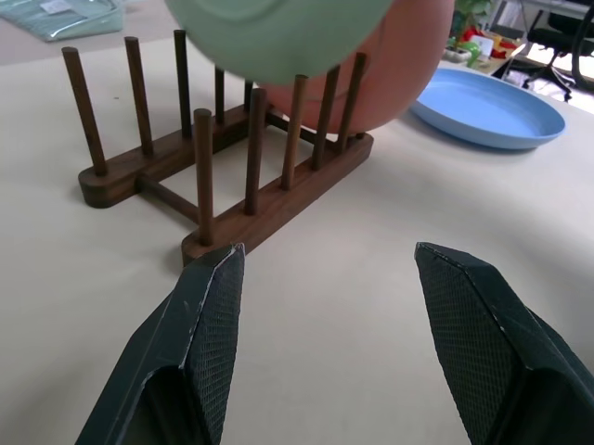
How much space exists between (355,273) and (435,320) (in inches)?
5.22

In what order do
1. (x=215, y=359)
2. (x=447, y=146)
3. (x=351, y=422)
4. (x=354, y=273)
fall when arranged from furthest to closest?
(x=447, y=146)
(x=354, y=273)
(x=351, y=422)
(x=215, y=359)

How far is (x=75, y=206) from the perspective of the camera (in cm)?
23.6

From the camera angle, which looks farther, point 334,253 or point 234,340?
point 334,253

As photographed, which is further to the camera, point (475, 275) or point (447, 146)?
point (447, 146)

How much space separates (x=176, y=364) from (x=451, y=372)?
62 mm

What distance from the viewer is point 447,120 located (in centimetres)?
38.9

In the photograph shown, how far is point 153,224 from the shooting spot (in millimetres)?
235

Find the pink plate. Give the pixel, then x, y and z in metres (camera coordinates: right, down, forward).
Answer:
[408,65], at (0.077, -0.110, 0.253)

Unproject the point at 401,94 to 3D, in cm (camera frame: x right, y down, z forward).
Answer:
(7.7, -9.7, 27.1)

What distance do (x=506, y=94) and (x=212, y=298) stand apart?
563mm

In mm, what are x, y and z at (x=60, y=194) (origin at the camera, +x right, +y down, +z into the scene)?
(-159, -20, 243)

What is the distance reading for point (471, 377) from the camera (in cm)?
7.4

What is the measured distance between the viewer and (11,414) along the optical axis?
141 millimetres

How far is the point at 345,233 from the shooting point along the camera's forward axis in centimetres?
25.7

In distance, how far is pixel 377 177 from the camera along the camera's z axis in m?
0.32

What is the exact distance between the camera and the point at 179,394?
0.06 m
